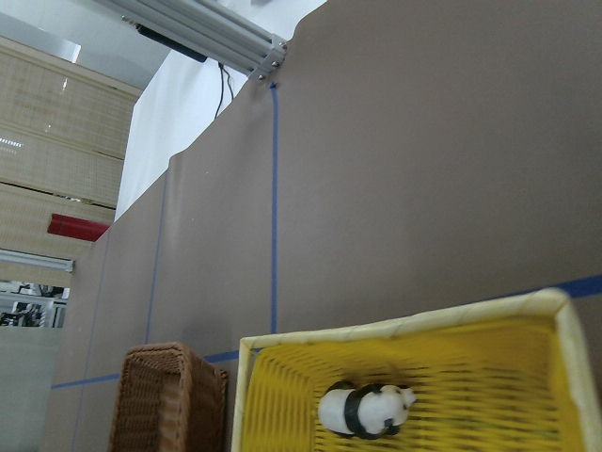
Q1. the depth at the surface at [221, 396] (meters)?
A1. Approximately 0.498 meters.

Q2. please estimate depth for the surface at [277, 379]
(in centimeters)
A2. The depth is 37.7 centimeters.

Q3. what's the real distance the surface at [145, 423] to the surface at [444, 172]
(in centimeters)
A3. That's roughly 51.1 centimeters.

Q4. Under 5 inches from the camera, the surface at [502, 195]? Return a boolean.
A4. false

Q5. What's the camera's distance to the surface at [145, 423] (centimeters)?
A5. 58.8 centimeters or so.

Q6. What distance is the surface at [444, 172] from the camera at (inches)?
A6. About 13.7 inches from the camera.

